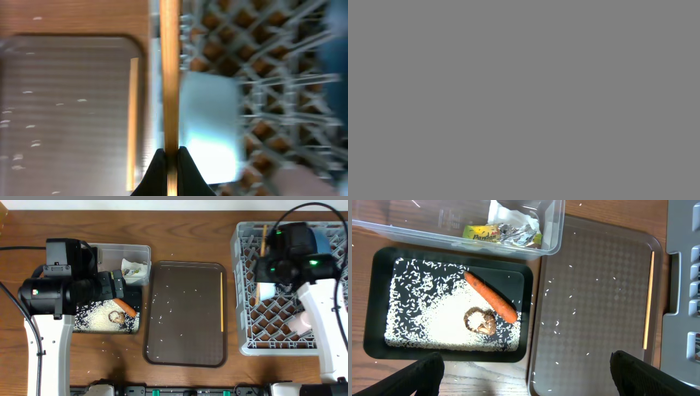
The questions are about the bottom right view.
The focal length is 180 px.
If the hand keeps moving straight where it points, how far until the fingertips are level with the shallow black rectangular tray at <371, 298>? Close to 201 mm.
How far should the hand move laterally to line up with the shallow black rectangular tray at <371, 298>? Should be 271 mm left.
